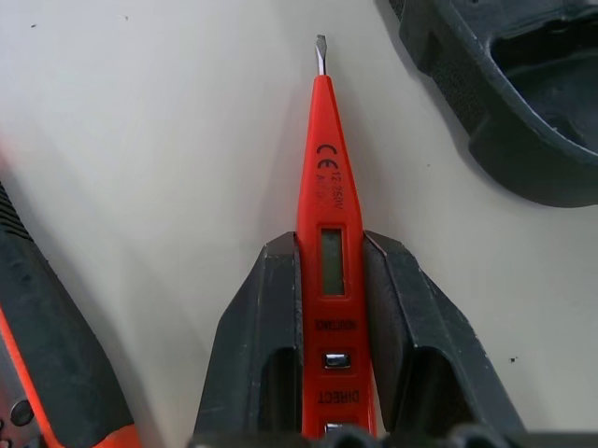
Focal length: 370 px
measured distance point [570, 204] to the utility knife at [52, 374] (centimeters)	13.1
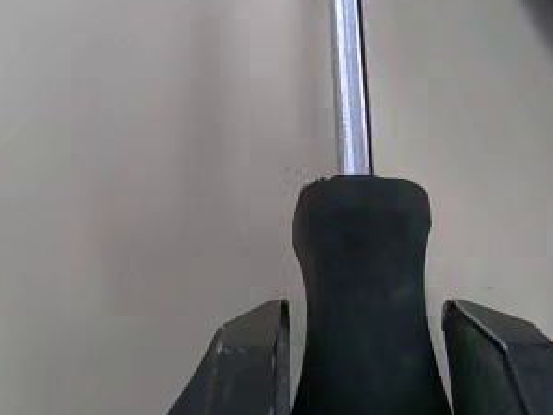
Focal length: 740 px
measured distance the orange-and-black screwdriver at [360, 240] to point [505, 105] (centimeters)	4.7
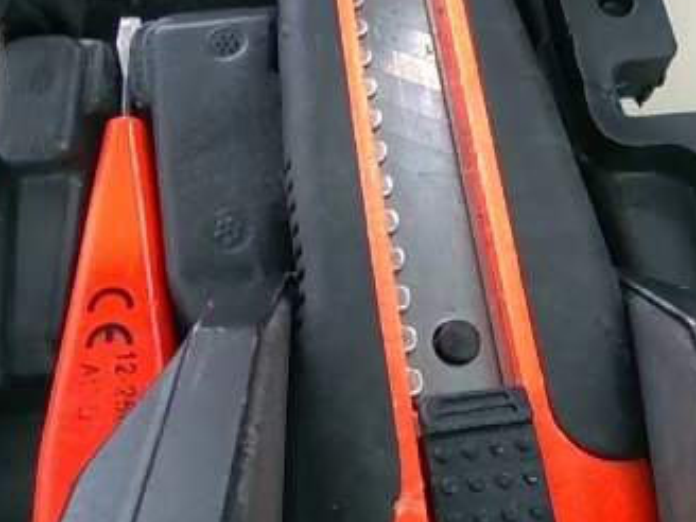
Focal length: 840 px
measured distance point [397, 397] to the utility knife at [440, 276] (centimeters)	1.7
